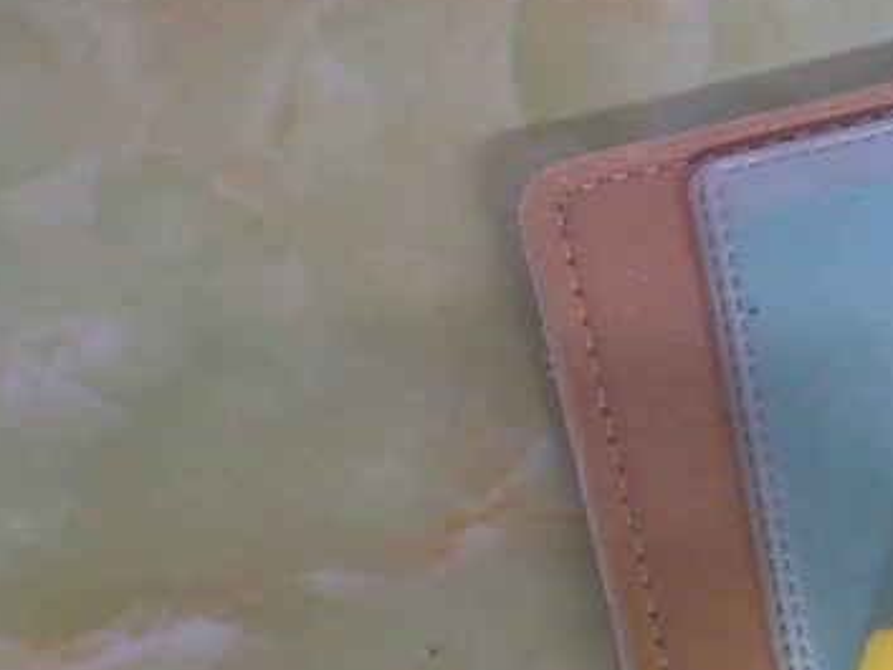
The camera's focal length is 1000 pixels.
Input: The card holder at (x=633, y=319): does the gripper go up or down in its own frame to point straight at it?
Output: The gripper should go up.
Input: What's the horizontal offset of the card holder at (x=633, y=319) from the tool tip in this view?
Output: Something like 2.8 centimeters to the right.
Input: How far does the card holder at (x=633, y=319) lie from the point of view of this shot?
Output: Roughly 10.0 centimeters.
